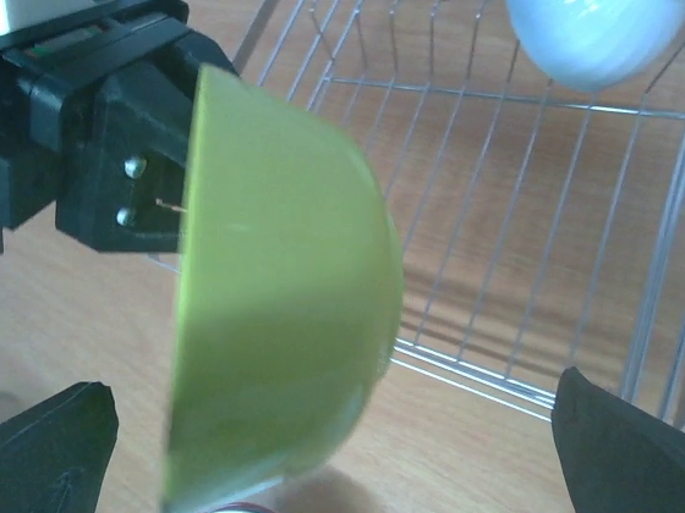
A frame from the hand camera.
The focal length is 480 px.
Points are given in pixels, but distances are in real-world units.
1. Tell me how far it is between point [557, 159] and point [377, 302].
30.1 cm
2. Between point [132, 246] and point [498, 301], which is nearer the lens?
point [132, 246]
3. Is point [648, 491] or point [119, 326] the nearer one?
point [648, 491]
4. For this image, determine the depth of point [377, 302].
10.1 cm
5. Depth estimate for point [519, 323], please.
32.2 cm
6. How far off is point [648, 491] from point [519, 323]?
26.2 cm
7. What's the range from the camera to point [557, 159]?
35.0 cm
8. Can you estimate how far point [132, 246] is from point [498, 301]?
24.6 cm
